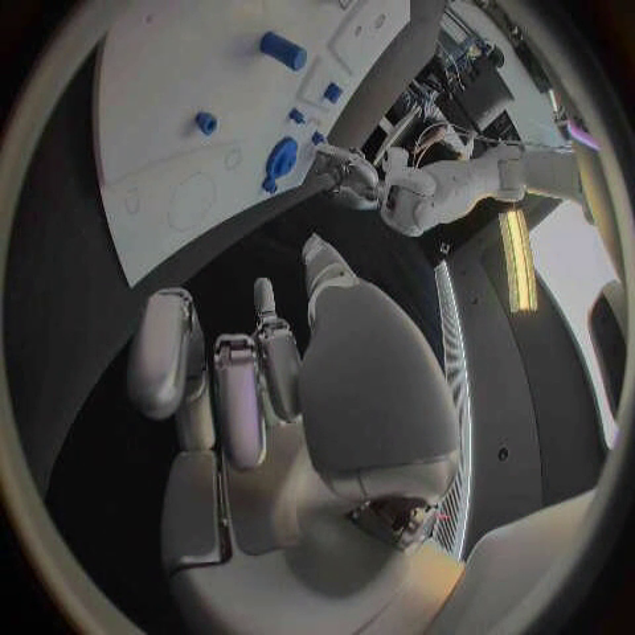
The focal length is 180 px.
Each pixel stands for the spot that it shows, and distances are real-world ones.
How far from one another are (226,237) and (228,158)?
6.12 inches

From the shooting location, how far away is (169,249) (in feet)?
0.565

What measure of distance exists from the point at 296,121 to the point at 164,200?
0.600 ft

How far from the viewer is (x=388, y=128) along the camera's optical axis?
1115 mm

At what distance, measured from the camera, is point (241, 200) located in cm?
24.5

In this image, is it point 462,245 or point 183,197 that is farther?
point 462,245

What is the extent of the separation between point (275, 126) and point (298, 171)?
166mm

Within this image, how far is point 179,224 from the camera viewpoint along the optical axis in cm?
16.2

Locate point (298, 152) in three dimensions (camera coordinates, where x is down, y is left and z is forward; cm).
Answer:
(-24.4, 2.5, 27.8)

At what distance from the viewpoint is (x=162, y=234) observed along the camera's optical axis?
146mm

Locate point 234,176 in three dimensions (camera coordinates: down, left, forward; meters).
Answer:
(-0.146, 0.100, 0.193)

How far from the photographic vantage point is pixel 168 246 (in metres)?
0.167

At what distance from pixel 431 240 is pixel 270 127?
2.965 m

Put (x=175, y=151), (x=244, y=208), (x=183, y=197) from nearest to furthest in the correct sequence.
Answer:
(x=175, y=151), (x=183, y=197), (x=244, y=208)

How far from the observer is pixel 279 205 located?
413 millimetres

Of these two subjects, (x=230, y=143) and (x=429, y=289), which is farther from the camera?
(x=429, y=289)

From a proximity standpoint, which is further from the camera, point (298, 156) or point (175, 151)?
point (298, 156)

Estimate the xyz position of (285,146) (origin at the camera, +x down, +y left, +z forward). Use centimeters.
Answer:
(-20.1, 3.9, 21.6)

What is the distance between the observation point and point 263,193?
28.9 cm

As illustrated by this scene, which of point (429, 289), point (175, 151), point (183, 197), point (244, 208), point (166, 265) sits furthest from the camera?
point (429, 289)

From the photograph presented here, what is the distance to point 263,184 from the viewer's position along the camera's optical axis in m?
0.260

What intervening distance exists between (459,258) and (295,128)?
2942 mm

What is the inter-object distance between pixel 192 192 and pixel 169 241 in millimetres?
55
